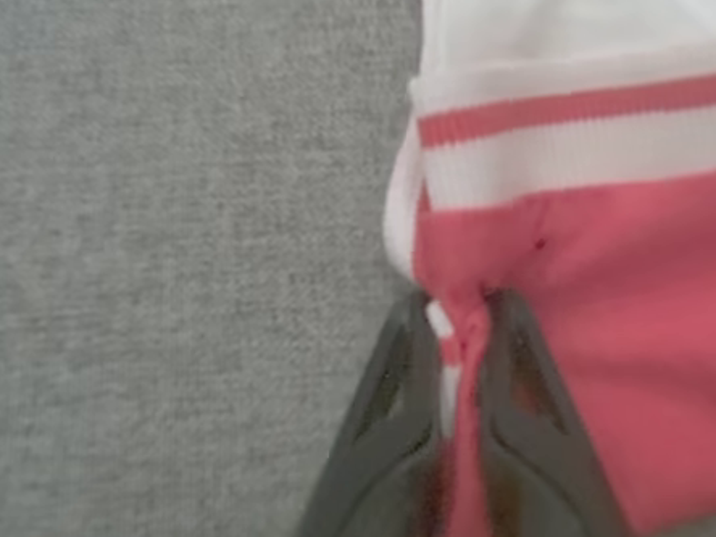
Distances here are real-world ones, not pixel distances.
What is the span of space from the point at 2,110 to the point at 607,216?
0.09m

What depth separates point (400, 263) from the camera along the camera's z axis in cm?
10.4

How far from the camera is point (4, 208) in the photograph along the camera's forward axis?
11.1 centimetres

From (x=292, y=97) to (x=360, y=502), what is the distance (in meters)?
0.07

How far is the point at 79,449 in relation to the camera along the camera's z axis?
9.9 cm

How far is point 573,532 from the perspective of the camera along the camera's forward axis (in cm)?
6.9

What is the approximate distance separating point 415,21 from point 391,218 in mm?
36

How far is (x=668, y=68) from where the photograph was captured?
10.5 cm

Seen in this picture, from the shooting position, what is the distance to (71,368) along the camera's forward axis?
0.336 feet

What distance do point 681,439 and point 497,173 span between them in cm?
4.1

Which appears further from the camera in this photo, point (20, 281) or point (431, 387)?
point (20, 281)

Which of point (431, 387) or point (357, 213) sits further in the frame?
point (357, 213)

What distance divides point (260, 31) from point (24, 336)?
5.5 cm

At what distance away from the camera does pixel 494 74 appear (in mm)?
104

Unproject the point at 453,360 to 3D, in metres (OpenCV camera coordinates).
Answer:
(0.011, 0.011, 0.093)

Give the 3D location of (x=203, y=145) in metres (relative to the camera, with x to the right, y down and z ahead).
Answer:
(-0.021, -0.017, 0.114)

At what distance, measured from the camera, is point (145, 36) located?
123 mm

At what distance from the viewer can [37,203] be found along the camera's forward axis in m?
0.11

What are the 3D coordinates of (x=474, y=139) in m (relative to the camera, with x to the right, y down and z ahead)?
(0.015, -0.017, 0.102)

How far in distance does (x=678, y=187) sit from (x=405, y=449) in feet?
0.17
